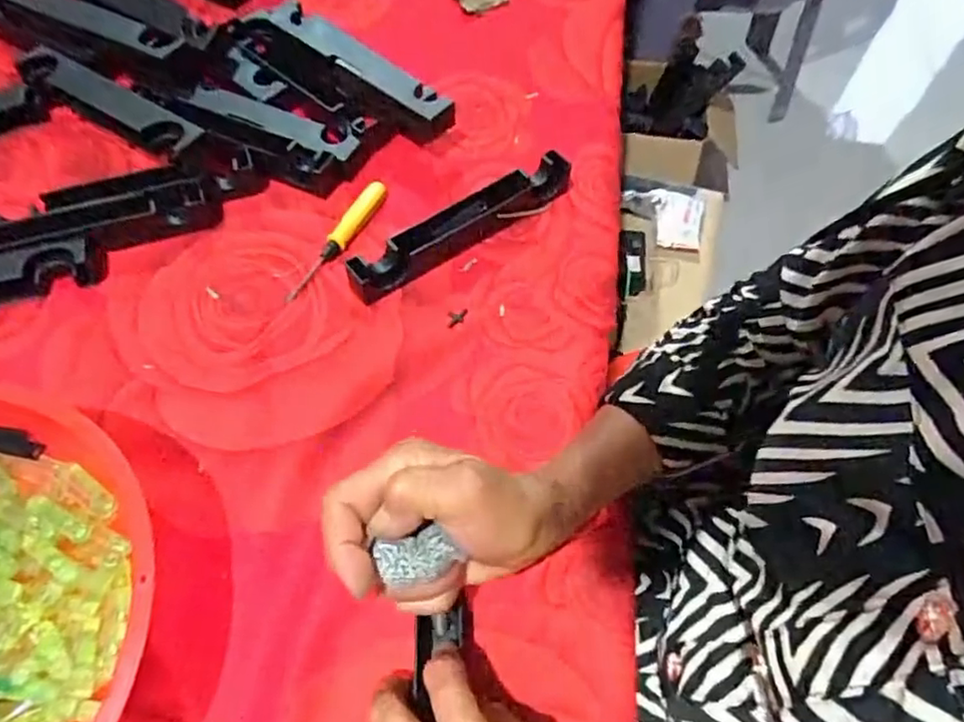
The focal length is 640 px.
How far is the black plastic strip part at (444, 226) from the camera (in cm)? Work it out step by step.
Opposite edges: (351, 286), (571, 167)
Real size parallel to the image plane ≈ 19.2 cm
Size in the image = √((571 - 351)² + (286 - 167)²) = 250 px
Distance from the camera = focal length × real size / size in the image = 640 × 19.2 / 250 = 49.2 cm
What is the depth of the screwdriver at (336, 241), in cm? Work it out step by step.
Opposite edges: (384, 183), (286, 302)
Real size parallel to the image plane ≈ 11.7 cm
Size in the image = √((384 - 286)² + (302 - 183)²) = 154 px
Distance from the camera = focal length × real size / size in the image = 640 × 11.7 / 154 = 48.6 cm
